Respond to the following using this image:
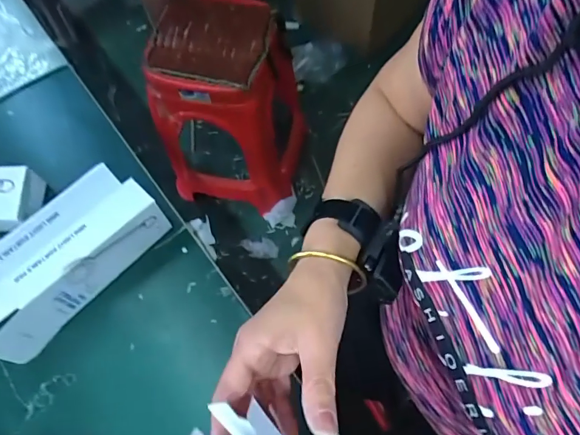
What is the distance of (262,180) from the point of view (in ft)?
3.965

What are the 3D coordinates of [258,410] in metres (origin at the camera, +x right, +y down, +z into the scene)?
(-0.018, 0.110, 0.223)

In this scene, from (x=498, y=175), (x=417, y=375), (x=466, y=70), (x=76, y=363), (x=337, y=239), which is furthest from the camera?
(x=76, y=363)

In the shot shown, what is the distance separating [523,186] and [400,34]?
155.0 centimetres

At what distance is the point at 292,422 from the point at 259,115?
855 mm

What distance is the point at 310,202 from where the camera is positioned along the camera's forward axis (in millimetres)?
1327

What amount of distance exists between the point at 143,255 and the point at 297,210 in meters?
0.873

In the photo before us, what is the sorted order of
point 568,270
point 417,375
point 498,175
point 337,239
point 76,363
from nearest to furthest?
point 568,270
point 498,175
point 337,239
point 417,375
point 76,363

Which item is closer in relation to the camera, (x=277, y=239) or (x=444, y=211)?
(x=444, y=211)

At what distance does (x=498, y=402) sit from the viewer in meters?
0.221

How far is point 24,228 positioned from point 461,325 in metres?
0.403

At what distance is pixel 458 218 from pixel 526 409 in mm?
109

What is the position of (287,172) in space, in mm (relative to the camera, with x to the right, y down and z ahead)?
(-6, -130, 1272)

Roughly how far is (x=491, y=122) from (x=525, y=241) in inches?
2.52

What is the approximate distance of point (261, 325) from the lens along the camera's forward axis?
28.2 cm

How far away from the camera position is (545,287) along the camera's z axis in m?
0.198

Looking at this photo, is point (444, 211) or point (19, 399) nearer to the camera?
point (444, 211)

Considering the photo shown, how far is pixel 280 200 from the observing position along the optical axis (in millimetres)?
1279

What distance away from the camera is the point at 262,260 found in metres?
1.230

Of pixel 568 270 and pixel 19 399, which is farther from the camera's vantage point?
pixel 19 399

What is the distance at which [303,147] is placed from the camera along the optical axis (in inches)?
53.74

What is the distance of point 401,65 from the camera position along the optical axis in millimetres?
406

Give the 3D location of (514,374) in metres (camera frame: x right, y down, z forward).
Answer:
(0.121, 0.084, 0.212)
